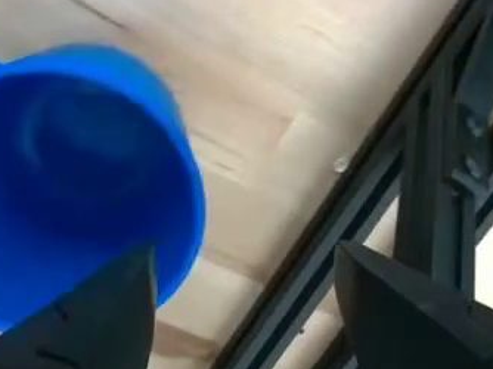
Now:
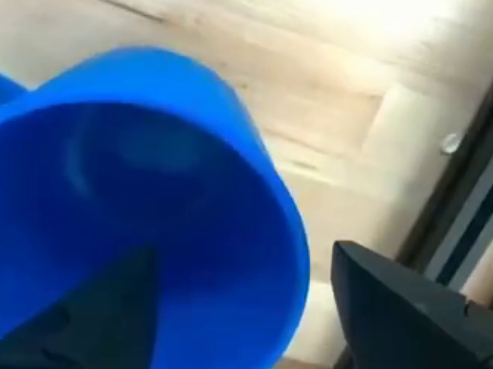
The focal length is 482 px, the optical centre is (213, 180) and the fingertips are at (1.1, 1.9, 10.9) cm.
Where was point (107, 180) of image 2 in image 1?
[57, 152]
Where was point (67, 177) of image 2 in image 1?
[25, 144]
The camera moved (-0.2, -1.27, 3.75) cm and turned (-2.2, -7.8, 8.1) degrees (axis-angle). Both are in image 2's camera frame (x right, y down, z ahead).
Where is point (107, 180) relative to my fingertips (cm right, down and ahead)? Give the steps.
In image 1: (57, 152)
Lens distortion: small
With the camera's turn undone = (57, 152) rotated by (2.2, 7.8, -8.1) degrees = (123, 152)
Parallax in y = 152 − 180 = -28 px
Pixels from centre = 152 − 180 = -28 px
Depth = (focal length × move down − pixels from centre × move ahead) ÷ parallax = (482 × (-1.27) − (-28) × 3.75) ÷ (-28) = (-612.14 − (-105)) ÷ (-28) = -507.14 ÷ (-28) = 18.1 cm
Right of the camera = (x − centre x) × depth ÷ focal length = (107 − 213) × 18.1 ÷ 482 = -4.0 cm
Down from the camera = (y − centre y) × depth ÷ focal length = (180 − 180) × 18.1 ÷ 482 = 0.0 cm
Offset = (right, down, depth) − fingertips = (-4.0, 0.0, 18.1) − (1.1, 1.9, 10.9) = (-5.1, -1.9, 7.2) cm
Between the fingers? no
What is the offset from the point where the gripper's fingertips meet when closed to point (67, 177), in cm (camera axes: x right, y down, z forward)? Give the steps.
In image 1: (25, 144)
Lens distortion: small
With the camera's turn undone = (25, 144) rotated by (2.2, 7.8, -8.1) degrees = (92, 149)
Parallax in y = 149 − 177 = -28 px
Pixels from centre = 149 − 180 = -31 px
Depth = (focal length × move down − pixels from centre × move ahead) ÷ parallax = (482 × (-1.27) − (-31) × 3.75) ÷ (-28) = (-612.14 − (-116.25)) ÷ (-28) = -495.89 ÷ (-28) = 17.7 cm
Right of the camera = (x − centre x) × depth ÷ focal length = (67 − 213) × 17.7 ÷ 482 = -5.4 cm
Down from the camera = (y − centre y) × depth ÷ focal length = (177 − 180) × 17.7 ÷ 482 = -0.1 cm
Offset = (right, down, depth) − fingertips = (-5.4, -0.1, 17.7) − (1.1, 1.9, 10.9) = (-6.5, -2.0, 6.8) cm
Between the fingers? no
